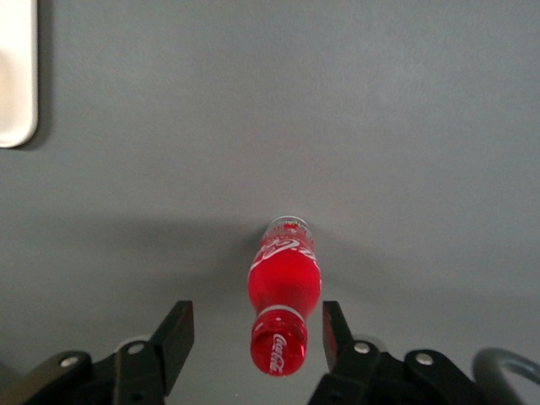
Question: I'd like the distance from the camera to pixel [361, 309]. (in meters) Format: JSON
Answer: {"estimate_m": 0.336}

Question: I'd like the distance from the camera to pixel [191, 72]. (in meters) Format: JSON
Answer: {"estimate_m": 0.311}

Question: what is distance of pixel [279, 321] to the camera
(in meters) Format: JSON
Answer: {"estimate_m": 0.148}

